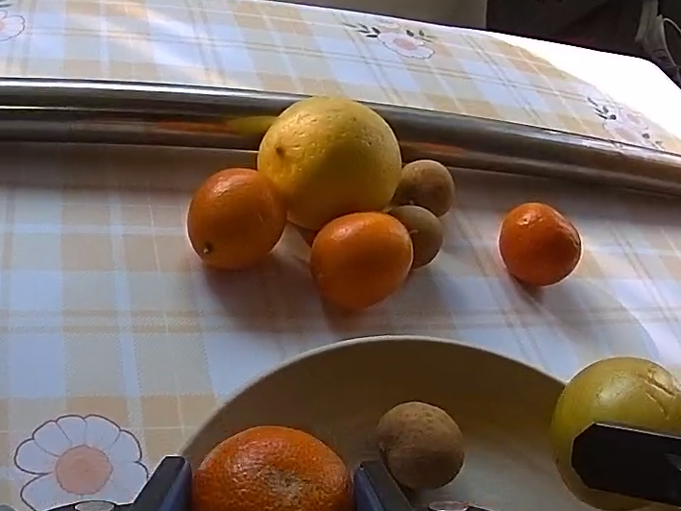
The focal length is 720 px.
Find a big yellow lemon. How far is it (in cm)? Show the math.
Position in the image: (330, 161)
Edge pixels: (265, 177), (395, 139)
Size in the image = sqrt((395 - 265)**2 + (177 - 139)**2) = 135 px
Physical size ~ 5.4 cm
Distance = focal length * physical size / size in the image = 720 * 5.4 / 135 = 28.8 cm
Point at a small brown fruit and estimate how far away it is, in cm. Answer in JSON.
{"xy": [422, 445], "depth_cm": 21.5}
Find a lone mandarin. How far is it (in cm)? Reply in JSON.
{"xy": [539, 243], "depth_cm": 30.2}
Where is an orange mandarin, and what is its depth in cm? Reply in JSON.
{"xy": [273, 507], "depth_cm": 13.0}
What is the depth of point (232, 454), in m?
0.143
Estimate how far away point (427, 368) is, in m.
0.238
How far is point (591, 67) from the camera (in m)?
0.545
